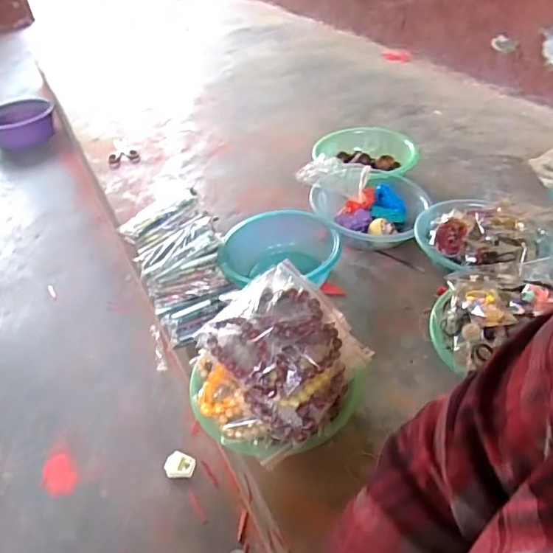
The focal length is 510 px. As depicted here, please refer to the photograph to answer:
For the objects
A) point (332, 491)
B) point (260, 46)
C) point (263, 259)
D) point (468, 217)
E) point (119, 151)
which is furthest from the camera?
point (260, 46)

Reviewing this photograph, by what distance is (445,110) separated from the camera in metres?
1.477

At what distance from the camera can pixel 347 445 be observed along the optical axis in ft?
2.302

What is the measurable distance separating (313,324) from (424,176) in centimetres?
70.1

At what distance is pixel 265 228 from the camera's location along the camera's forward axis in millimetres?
1006

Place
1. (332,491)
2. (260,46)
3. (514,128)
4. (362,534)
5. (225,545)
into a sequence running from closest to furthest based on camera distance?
(362,534), (332,491), (225,545), (514,128), (260,46)

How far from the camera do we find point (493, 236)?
881 millimetres

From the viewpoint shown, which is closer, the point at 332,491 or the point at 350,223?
the point at 332,491

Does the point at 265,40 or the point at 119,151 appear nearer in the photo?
the point at 119,151

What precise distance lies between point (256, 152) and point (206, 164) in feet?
0.467

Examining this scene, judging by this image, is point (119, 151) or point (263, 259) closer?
point (263, 259)

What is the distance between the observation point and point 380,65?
6.135 ft

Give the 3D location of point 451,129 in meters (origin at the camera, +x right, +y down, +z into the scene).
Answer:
(0.482, -0.405, 1.393)

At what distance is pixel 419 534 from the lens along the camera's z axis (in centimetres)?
31.8

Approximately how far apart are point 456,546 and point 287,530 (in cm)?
35.5

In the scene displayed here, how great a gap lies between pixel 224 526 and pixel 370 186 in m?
0.703

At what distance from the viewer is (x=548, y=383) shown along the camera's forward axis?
22.6 cm

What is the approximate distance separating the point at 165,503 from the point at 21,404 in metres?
0.399

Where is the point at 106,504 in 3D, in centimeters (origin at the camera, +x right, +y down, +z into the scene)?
(-28.9, 38.9, 86.2)

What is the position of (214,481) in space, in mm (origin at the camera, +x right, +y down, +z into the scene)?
(-107, 358, 882)

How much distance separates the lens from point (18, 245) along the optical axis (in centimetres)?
153.5

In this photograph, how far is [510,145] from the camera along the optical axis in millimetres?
1325

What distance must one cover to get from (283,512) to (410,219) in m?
0.626
